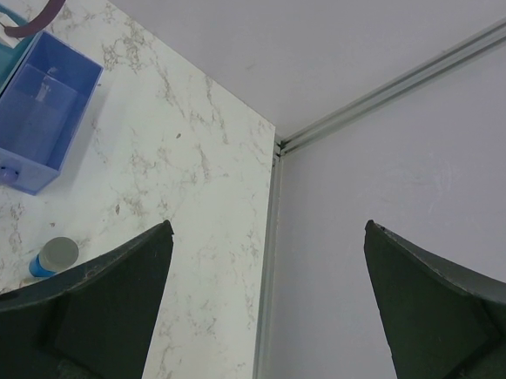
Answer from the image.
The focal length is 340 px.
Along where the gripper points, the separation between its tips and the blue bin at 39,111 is 26.6 centimetres.
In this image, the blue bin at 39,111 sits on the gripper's left.
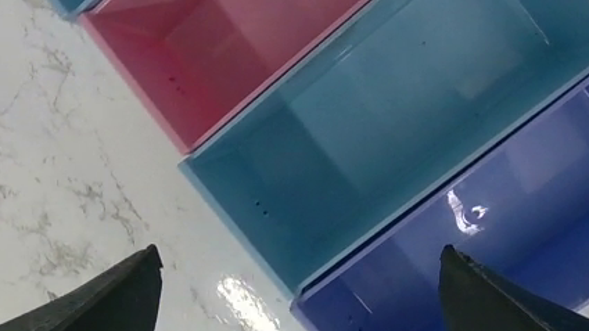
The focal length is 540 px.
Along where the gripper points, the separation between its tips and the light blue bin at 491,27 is 15.4 centimetres.
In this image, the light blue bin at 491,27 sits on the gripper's right.
